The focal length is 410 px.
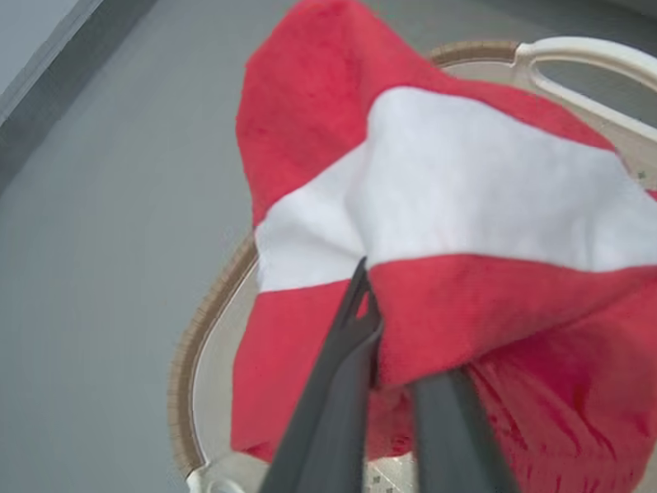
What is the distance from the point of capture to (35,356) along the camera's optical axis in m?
0.520

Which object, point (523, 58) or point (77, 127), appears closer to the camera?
point (523, 58)

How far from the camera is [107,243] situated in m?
0.522

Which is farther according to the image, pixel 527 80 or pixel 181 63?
pixel 181 63

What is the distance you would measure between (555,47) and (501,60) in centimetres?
3.1

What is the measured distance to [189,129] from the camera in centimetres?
52.0

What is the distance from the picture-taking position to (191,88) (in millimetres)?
538

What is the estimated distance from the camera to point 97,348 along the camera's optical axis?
0.484 meters

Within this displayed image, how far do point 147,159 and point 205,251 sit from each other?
164mm

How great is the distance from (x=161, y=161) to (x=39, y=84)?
192 millimetres

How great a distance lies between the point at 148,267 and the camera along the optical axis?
0.487 metres

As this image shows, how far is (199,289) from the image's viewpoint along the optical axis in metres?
0.451

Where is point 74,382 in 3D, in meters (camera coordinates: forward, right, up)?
(0.485, -0.285, -0.154)

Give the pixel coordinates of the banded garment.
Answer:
(477, 185)

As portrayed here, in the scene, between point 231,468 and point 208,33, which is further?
point 208,33

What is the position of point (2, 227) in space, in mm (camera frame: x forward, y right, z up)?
(614, -458, 26)

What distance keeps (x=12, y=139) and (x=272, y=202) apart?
1.964ft

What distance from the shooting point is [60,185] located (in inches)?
23.08
